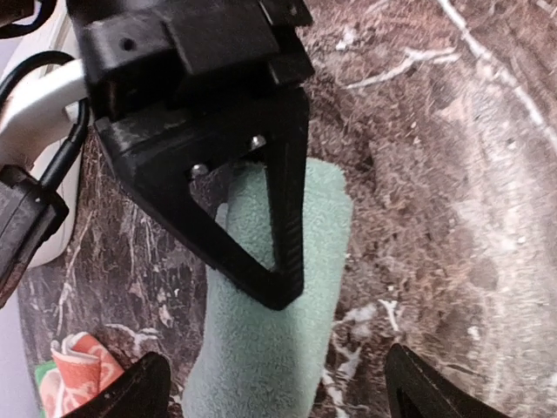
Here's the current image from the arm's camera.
| TCP approach offset of the towel at pixel x=258, y=367 | 0.3 inches |
| offset to the cloth at pixel x=83, y=367, gripper frame | Left by 6.1 inches, then down by 4.2 inches, then forward by 2.2 inches |
| side shift to align with the towel at pixel x=258, y=367 | Left by 0.3 inches |
